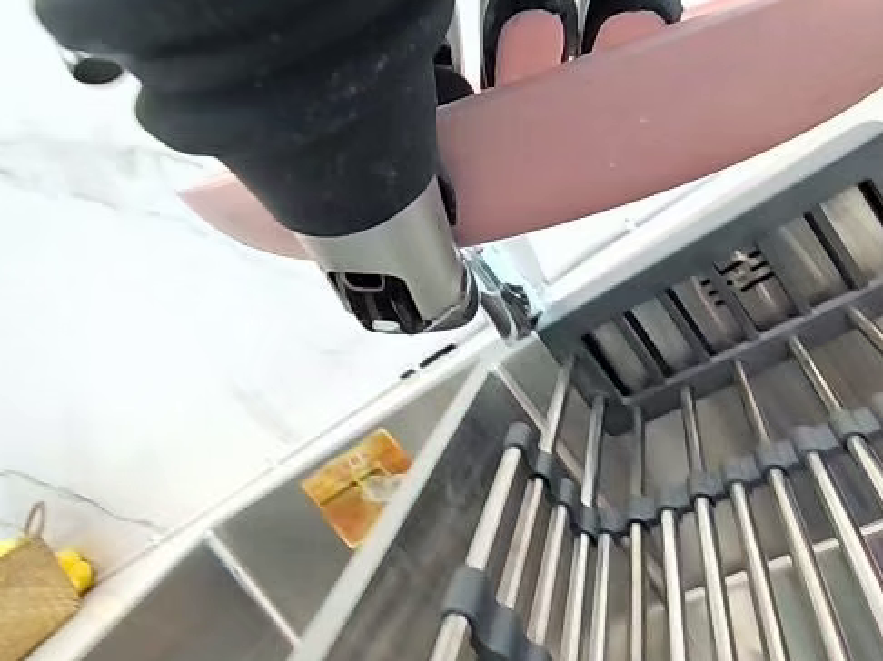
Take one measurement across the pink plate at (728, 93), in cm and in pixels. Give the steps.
Actual size ≈ 2.5 cm
Endpoints: (697, 9), (752, 156)
Size in the image = √((752 − 697)² + (156 − 9)²) = 157 px
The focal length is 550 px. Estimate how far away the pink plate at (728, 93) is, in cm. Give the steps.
Depth = focal length × actual size / size in the image = 550 × 2.5 / 157 = 8.8 cm
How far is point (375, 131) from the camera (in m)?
0.067
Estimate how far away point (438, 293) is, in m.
0.093
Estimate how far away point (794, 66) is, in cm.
8.7
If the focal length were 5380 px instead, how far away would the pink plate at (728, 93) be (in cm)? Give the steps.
Depth = focal length × actual size / size in the image = 5380 × 2.5 / 157 = 85.7 cm
